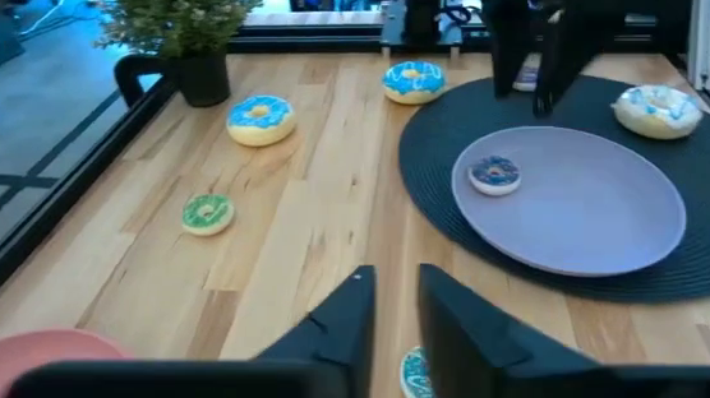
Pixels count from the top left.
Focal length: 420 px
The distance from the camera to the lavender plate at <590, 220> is 14.8 inches.
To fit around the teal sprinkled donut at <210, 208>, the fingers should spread 1.9 inches.
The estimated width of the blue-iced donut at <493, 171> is 2.0 inches.
